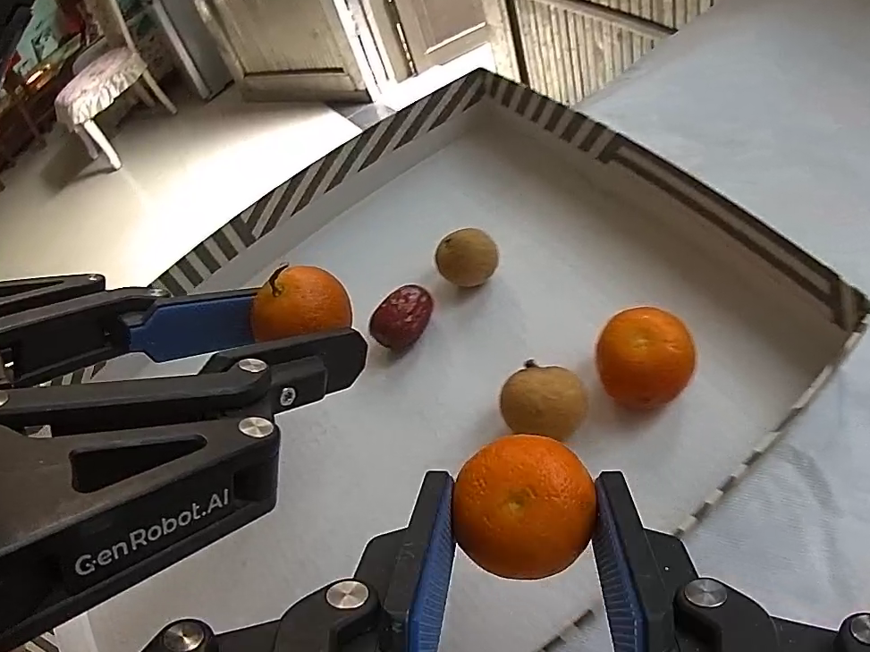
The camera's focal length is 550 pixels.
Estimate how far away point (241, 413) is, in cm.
10.8
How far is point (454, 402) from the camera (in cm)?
20.1
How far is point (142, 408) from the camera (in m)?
0.09
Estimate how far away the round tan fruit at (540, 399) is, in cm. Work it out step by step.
True size ~ 2.8 cm
Edge pixels: (501, 393), (586, 407)
Size in the image = sqrt((586 - 501)**2 + (407 - 393)**2) = 86 px
Depth = focal length * true size / size in the image = 550 * 2.8 / 86 = 17.9 cm
